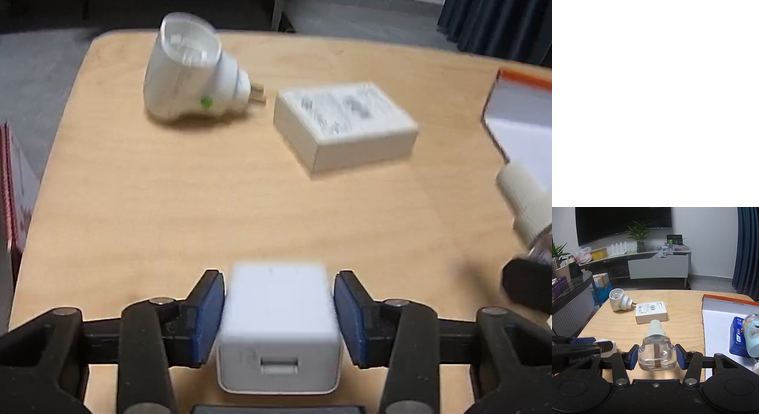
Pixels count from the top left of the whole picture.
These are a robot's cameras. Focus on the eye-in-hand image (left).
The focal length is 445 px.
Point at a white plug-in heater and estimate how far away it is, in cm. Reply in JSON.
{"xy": [187, 81], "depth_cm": 23.4}
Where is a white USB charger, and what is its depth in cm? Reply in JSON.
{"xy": [279, 325], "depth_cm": 11.6}
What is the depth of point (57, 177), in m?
0.213
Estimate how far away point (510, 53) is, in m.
1.186
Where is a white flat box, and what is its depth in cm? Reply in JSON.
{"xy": [345, 125], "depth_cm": 24.4}
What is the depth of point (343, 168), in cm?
25.0
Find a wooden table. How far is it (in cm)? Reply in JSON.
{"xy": [175, 203], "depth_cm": 21.4}
